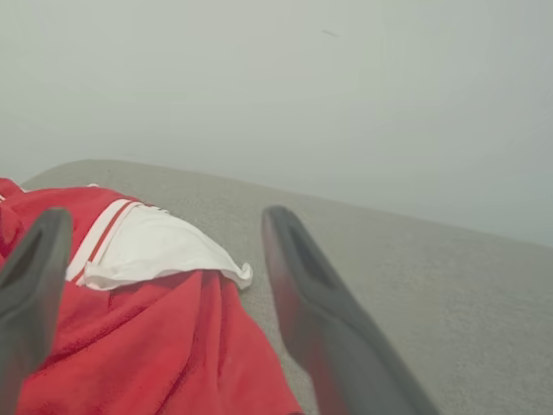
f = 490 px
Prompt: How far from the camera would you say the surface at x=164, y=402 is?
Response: Approx. 26 cm

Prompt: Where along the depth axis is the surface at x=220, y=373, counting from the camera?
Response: Approx. 28 cm

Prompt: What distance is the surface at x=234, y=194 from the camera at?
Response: Approx. 52 cm

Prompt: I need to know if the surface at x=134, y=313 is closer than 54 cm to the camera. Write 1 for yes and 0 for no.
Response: 1

